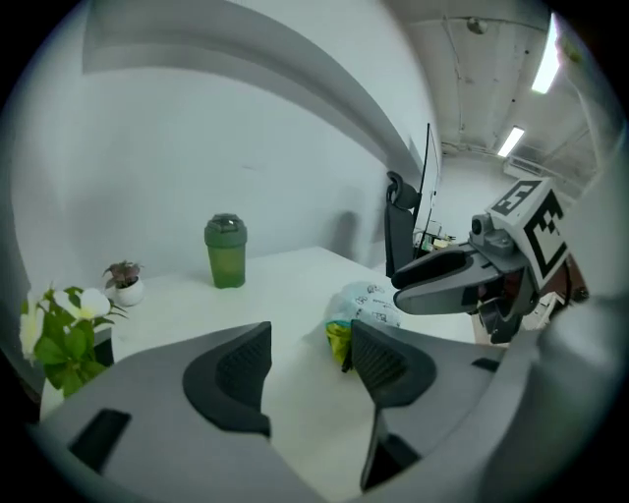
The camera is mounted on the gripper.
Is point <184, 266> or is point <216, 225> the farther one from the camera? point <184, 266>
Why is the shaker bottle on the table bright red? The shaker bottle isn't red; it's green.
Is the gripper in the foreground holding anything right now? It doesn't appear to be gripping anything; its jaws are open, with a yellow-green item just beyond the right one.
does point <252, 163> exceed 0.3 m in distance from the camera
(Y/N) Y
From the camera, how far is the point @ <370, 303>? ~0.228 m
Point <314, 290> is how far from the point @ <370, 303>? ~0.148 m
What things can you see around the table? Green shaker bottle, potted plants, white flowers, crumpled plastic packaging, office chair, another gripper
